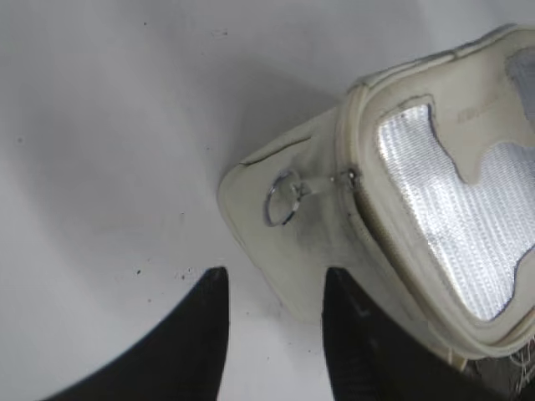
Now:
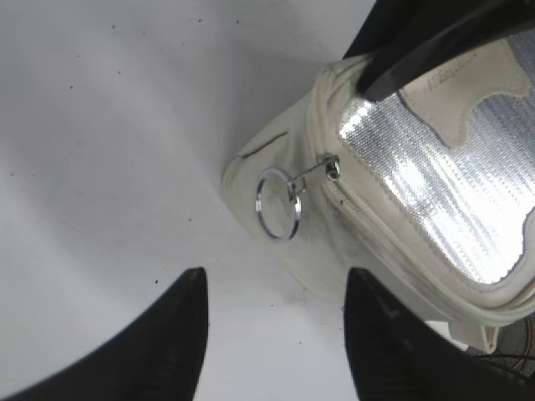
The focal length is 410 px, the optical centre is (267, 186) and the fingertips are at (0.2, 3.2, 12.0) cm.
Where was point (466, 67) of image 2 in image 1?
[489, 110]
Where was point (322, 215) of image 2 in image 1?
[325, 226]
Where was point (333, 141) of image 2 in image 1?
[362, 151]
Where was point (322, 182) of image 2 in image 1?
[338, 191]
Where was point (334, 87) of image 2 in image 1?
[370, 99]
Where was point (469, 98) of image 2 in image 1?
[487, 140]
